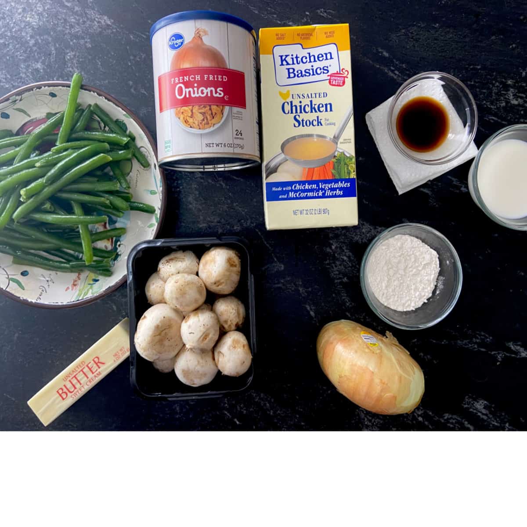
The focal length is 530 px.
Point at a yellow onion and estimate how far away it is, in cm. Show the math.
Location: (369, 368)
Edge pixels: (319, 333), (419, 402)
Size in pixels = √((419 − 319)² + (402 − 333)²) = 121 px
Actual size ≈ 11.2 cm
Depth = focal length × actual size / size in pixels = 530 × 11.2 / 121 = 49.1 cm
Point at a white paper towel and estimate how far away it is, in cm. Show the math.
Location: (401, 163)
Edge pixels: (366, 121), (440, 174)
Size in pixels = √((440 − 366)² + (174 − 121)²) = 91 px
Actual size ≈ 9.4 cm
Depth = focal length × actual size / size in pixels = 530 × 9.4 / 91 = 54.7 cm
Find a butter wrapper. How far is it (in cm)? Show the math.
Location: (82, 374)
Edge pixels: (37, 415), (127, 333)
Size in pixels = √((127 − 37)² + (415 − 333)²) = 122 px
Actual size ≈ 12.4 cm
Depth = focal length × actual size / size in pixels = 530 × 12.4 / 122 = 53.9 cm
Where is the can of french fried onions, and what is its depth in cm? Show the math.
Location: (205, 92)
Edge pixels: (197, 11), (213, 169)
Size in pixels = √((213 − 197)² + (169 − 11)²) = 159 px
Actual size ≈ 13.8 cm
Depth = focal length × actual size / size in pixels = 530 × 13.8 / 159 = 46.0 cm
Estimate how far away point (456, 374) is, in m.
0.565
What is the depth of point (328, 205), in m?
0.501
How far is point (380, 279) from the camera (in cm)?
52.5
